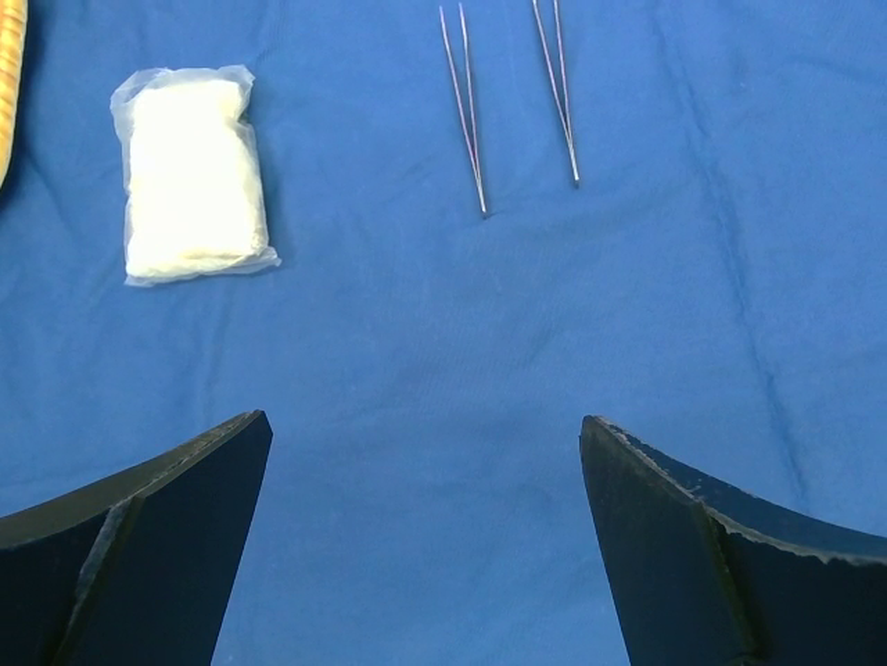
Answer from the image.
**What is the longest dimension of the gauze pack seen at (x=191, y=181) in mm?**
115 millimeters

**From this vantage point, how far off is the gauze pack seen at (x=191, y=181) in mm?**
290 millimeters

